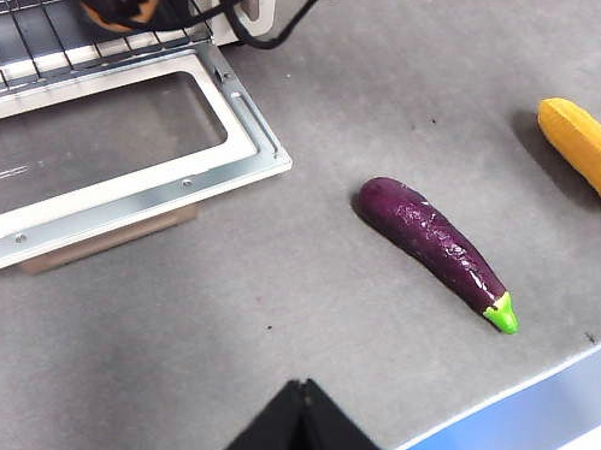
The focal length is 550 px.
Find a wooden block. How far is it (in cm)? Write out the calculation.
Location: (72, 253)
Edges: (23, 270), (197, 208)
Span in pixels = √((197 - 23)² + (270 - 208)²) = 185 px
Real span ≈ 13.8 cm
Depth = focal length × real span / span in pixels = 550 × 13.8 / 185 = 41.0 cm
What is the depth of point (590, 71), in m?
0.598
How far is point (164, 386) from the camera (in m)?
0.391
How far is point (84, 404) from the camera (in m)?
0.378
